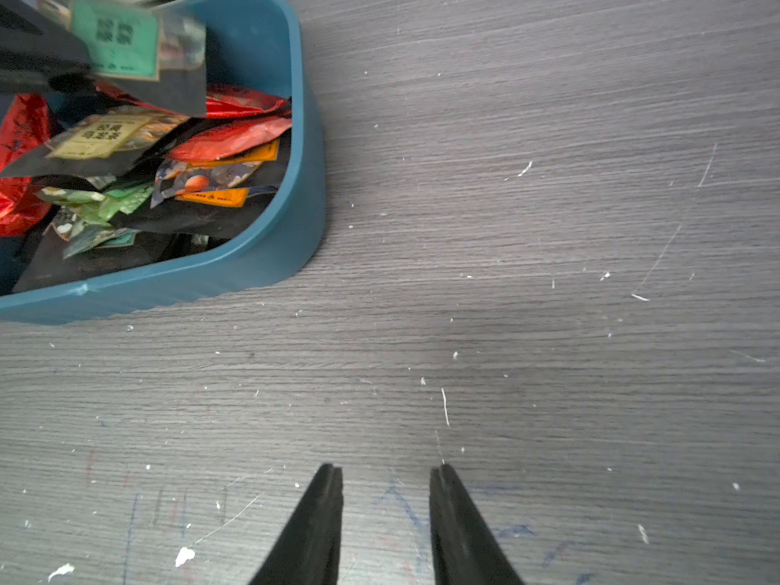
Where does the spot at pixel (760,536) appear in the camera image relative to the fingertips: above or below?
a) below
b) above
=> a
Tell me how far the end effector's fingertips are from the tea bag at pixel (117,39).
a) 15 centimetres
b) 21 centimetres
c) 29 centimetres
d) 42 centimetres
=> b
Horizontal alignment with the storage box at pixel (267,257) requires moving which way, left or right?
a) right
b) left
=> b
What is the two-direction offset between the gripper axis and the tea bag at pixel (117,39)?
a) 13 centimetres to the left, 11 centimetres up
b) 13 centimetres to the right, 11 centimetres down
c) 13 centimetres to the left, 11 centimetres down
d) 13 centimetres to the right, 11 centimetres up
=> a
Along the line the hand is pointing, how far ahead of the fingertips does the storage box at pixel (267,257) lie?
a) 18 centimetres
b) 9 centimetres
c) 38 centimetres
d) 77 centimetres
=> b
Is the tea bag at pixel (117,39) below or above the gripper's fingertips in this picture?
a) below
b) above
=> b
